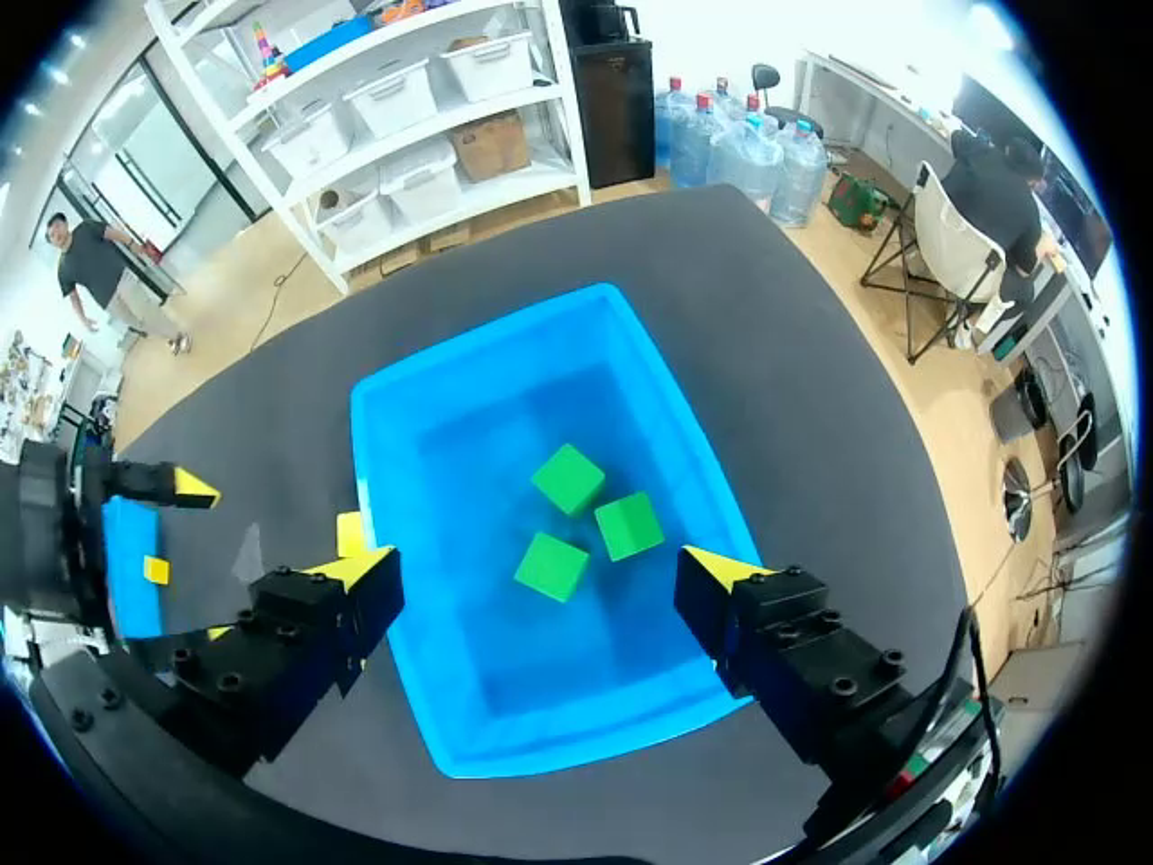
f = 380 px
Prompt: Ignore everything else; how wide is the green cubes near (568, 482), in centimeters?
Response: 3.2 centimeters

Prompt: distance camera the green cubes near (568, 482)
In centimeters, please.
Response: 20.3 centimeters

